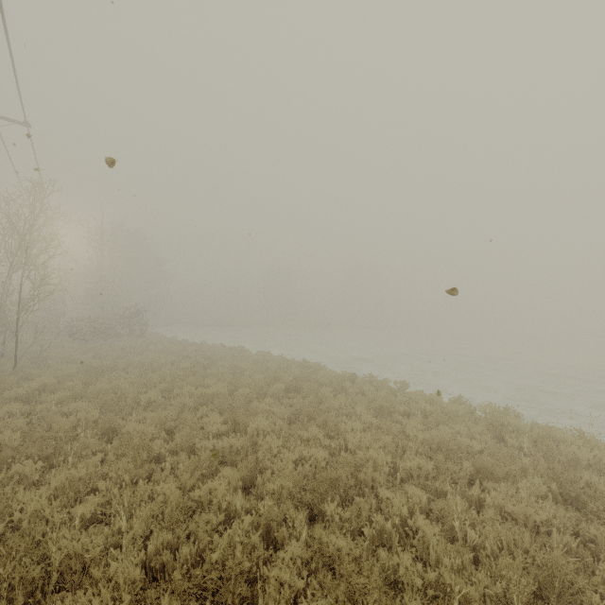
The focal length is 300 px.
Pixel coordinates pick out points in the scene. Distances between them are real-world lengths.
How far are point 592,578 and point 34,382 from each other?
14.5 meters

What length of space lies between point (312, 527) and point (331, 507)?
0.55 metres

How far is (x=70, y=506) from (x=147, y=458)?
1.62m

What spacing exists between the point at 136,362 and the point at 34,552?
13.6 meters

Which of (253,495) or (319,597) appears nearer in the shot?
(319,597)

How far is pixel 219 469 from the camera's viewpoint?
18.8 feet

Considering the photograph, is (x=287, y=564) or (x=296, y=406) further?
(x=296, y=406)

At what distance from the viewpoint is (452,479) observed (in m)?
5.56

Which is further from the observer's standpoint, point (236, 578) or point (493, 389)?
point (493, 389)

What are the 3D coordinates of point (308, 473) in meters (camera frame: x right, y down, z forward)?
(0.11, 3.16, 5.60)

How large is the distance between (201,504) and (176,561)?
4.22 ft

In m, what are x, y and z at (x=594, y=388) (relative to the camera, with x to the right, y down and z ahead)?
(13.84, 4.10, 14.35)

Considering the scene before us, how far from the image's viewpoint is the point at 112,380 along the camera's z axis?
12.1 meters

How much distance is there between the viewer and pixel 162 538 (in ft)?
12.7

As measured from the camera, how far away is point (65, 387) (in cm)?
1064

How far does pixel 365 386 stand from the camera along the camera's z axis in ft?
38.9

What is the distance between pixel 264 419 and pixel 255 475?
94.4 inches

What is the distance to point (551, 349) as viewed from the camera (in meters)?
32.7

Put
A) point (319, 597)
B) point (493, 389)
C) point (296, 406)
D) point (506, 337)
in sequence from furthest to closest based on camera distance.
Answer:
1. point (506, 337)
2. point (493, 389)
3. point (296, 406)
4. point (319, 597)

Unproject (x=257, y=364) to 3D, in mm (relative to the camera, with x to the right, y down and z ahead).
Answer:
(-2442, 3368, 16453)

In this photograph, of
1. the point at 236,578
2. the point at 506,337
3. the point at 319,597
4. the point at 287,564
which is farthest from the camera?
the point at 506,337
